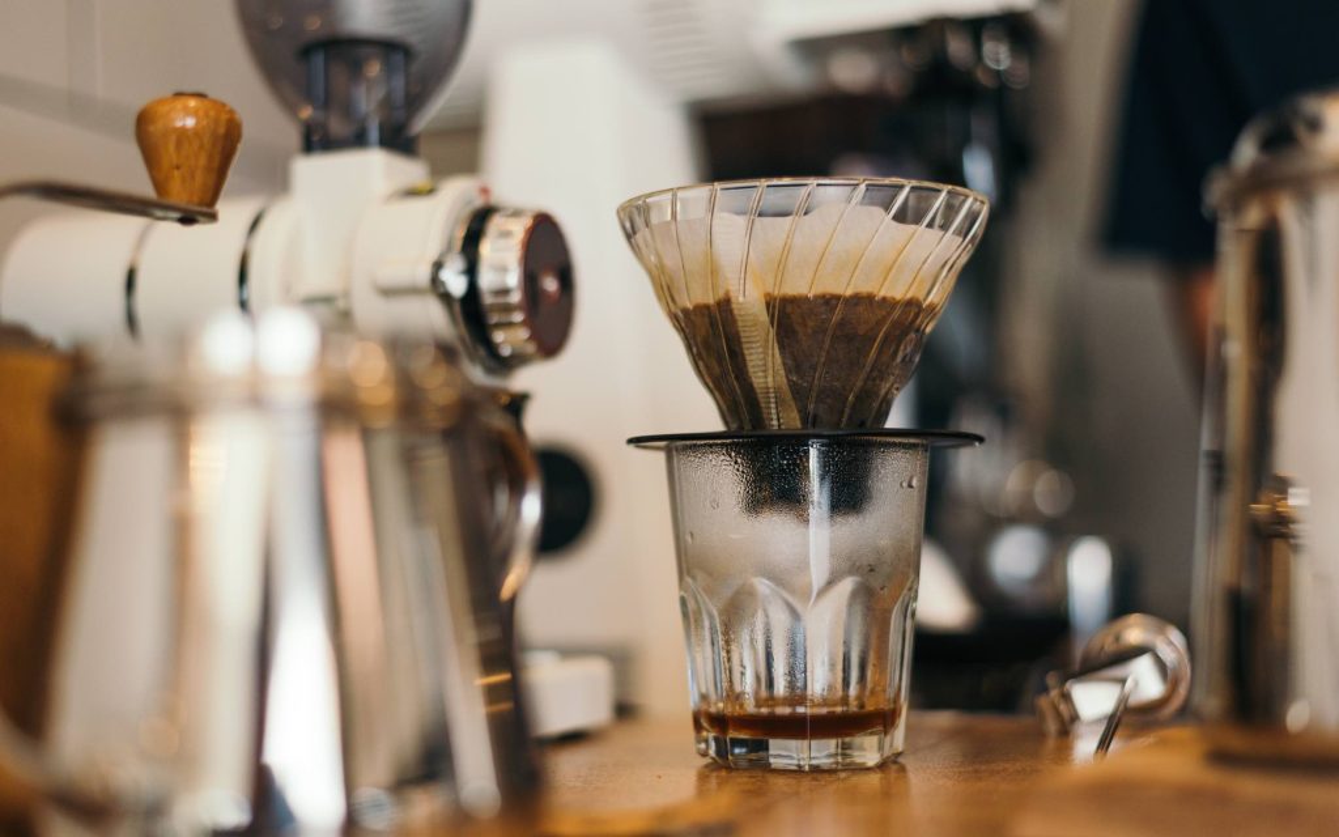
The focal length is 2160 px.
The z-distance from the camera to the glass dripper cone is 66 centimetres.
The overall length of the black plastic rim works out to 11 centimetres.
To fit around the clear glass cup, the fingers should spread 7 centimetres.
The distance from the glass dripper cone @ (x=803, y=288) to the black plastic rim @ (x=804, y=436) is 5 centimetres.
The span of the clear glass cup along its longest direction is 10 centimetres.
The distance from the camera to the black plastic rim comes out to 66 centimetres.
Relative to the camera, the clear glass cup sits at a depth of 67 centimetres.
